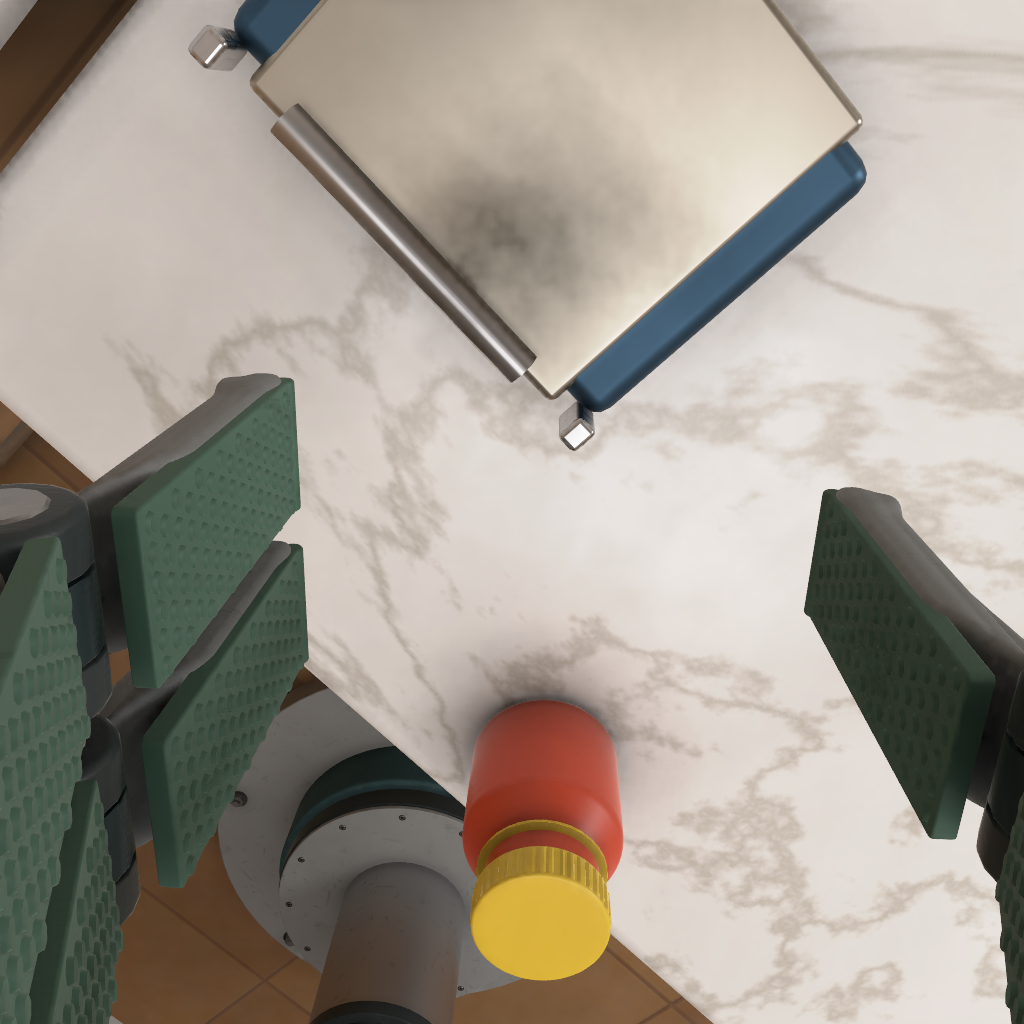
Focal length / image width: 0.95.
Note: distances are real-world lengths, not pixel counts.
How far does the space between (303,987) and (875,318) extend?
1516 millimetres

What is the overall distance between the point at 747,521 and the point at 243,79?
240 millimetres

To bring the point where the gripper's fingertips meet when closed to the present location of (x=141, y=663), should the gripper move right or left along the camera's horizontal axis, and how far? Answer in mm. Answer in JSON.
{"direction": "left", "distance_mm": 56}

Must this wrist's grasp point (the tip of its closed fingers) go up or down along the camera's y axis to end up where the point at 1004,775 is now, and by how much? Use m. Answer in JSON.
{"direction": "down", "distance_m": 0.021}

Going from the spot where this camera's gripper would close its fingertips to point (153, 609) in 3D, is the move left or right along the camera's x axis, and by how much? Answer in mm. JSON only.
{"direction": "left", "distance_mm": 54}

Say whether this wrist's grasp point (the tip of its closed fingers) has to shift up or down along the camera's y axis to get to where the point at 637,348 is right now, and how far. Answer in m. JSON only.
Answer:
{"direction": "up", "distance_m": 0.063}

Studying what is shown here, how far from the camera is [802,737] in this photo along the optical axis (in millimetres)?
417

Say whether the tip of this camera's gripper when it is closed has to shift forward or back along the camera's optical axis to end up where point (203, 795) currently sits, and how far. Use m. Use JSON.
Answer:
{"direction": "back", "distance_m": 0.026}

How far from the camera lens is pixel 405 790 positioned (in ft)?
4.030

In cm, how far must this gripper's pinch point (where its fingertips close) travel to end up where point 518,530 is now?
21.1

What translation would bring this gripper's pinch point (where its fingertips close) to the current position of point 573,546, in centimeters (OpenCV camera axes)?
(1.7, 0.2, 21.2)

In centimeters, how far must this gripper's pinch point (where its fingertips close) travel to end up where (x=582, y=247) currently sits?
14.9

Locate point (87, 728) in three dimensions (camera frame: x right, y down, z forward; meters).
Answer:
(-0.051, 0.026, 0.118)

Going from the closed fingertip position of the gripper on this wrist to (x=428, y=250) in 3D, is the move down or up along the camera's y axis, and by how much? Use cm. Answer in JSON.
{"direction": "up", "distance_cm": 8.9}

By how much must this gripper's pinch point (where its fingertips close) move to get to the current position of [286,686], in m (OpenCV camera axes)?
(-0.051, 0.022, 0.015)

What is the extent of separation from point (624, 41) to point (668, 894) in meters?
0.359

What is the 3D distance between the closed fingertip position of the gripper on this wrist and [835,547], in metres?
0.051

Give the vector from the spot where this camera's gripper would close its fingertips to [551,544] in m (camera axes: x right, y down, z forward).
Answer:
(0.008, 0.001, 0.213)

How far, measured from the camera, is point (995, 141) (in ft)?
1.065

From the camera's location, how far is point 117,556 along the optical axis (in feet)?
0.404
